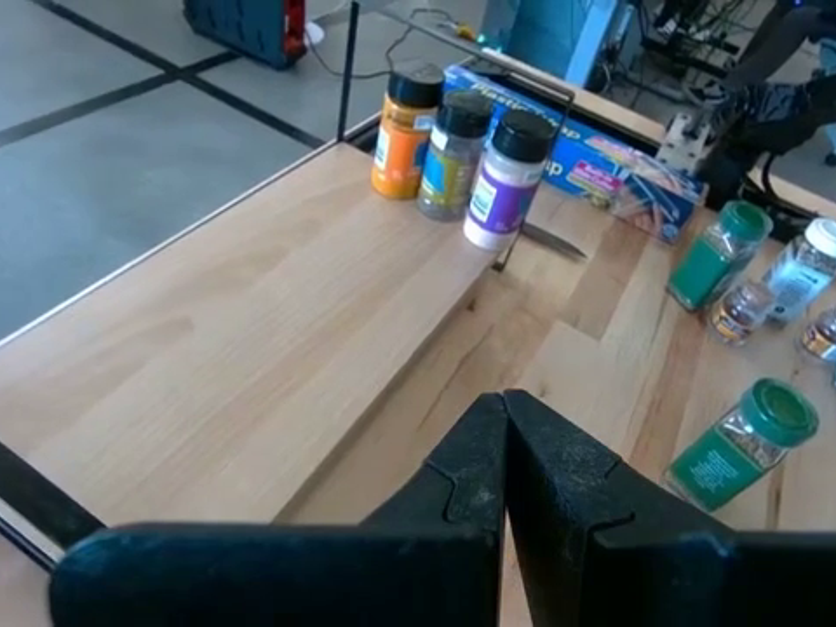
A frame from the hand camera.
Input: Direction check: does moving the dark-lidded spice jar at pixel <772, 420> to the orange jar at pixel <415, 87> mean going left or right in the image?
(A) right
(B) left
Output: (B)
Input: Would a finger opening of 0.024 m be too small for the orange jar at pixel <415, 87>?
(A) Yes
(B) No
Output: (A)
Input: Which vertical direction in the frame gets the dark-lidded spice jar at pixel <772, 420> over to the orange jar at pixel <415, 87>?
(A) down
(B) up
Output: (B)
